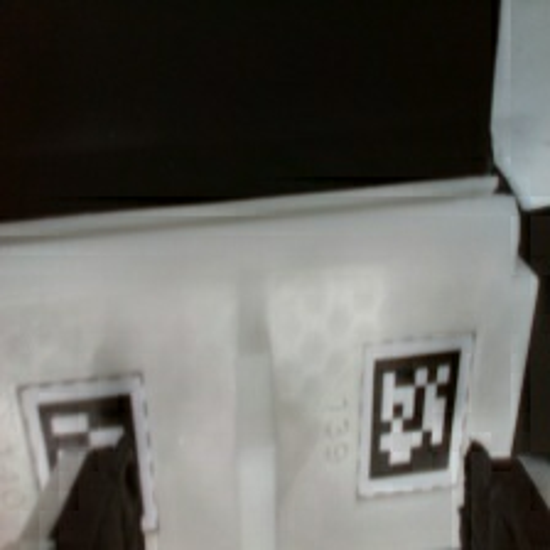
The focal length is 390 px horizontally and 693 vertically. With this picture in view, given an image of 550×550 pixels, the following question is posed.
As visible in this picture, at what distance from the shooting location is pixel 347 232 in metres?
0.08

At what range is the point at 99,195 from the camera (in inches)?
3.37

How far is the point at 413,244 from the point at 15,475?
92mm

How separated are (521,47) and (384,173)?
33 millimetres

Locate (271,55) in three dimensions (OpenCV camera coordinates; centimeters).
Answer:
(-0.2, -2.5, 8.1)

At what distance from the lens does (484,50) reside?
3.33 inches

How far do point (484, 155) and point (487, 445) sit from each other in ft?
0.13

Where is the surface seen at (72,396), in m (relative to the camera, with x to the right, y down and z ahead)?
(-0.044, 0.015, 0.084)

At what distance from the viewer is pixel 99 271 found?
7.9 cm

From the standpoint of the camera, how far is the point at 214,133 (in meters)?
0.08

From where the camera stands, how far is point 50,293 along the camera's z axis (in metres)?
0.08

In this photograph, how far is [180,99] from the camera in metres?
0.08

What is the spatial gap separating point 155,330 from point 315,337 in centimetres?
3.4

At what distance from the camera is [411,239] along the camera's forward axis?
0.08 meters

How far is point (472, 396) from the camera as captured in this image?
3.62 inches

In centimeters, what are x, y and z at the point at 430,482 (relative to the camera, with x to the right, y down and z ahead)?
(3.8, 3.0, 9.7)

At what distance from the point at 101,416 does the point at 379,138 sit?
0.07 metres

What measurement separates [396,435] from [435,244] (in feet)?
0.09
